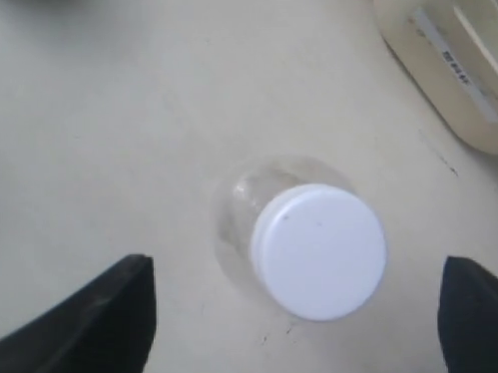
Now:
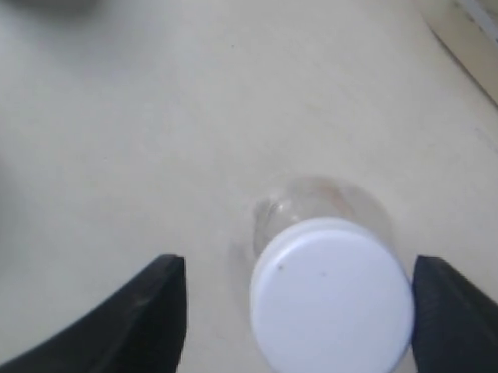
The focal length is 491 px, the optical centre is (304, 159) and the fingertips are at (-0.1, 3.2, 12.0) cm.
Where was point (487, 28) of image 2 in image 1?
[435, 43]
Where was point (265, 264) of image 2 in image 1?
[272, 217]
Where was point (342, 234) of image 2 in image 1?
[334, 192]
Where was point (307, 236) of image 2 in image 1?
[306, 194]
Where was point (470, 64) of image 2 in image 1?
[416, 73]
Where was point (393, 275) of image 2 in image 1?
[372, 225]
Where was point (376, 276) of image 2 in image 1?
[359, 225]
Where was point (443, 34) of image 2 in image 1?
[394, 44]
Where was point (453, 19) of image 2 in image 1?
[406, 33]
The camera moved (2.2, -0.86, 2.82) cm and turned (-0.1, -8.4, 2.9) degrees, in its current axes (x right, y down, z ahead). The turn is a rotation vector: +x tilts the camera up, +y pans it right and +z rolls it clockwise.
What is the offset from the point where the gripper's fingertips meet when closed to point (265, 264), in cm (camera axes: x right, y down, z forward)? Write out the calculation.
Same point in image 1: (272, 217)
Lens distortion: small
With the camera's turn undone = (272, 217) rotated by (0.1, 8.4, -2.9) degrees = (347, 216)
Parallax in x = 347 - 265 = 82 px
Pixels from centre = 347 - 304 = 43 px
Depth = (focal length * move right - pixels from centre * move ahead) / parallax = (491 * 2.2 - 43 * 2.82) / 82 = (1080.2 - 121.26) / 82 = 958.94 / 82 = 11.7 cm
Right of the camera = (x - centre x) * depth / focal length = (265 - 304) * 11.7 / 491 = -0.9 cm
Down from the camera = (y - centre y) * depth / focal length = (264 - 159) * 11.7 / 491 = 2.5 cm
From the fingertips = (right, down, depth) - fingertips = (-0.9, 2.5, 11.7) - (-0.1, 3.2, 12.0) = (-0.8, -0.7, -0.3) cm
Would closing now pinch that exact spot? yes
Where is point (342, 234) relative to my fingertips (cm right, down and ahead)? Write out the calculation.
Same point in image 1: (334, 192)
Lens distortion: small
With the camera's turn undone = (334, 192) rotated by (0.1, 8.4, -2.9) degrees = (409, 188)
Parallax in x = 409 - 342 = 67 px
Pixels from centre = 409 - 304 = 105 px
Depth = (focal length * move right - pixels from centre * move ahead) / parallax = (491 * 2.2 - 105 * 2.82) / 67 = (1080.2 - 296.1) / 67 = 784.1 / 67 = 11.7 cm
Right of the camera = (x - centre x) * depth / focal length = (342 - 304) * 11.7 / 491 = 0.9 cm
Down from the camera = (y - centre y) * depth / focal length = (234 - 159) * 11.7 / 491 = 1.8 cm
From the fingertips = (right, down, depth) - fingertips = (0.9, 1.8, 11.7) - (-0.1, 3.2, 12.0) = (1.0, -1.4, -0.3) cm
Would closing now pinch that exact spot? maybe
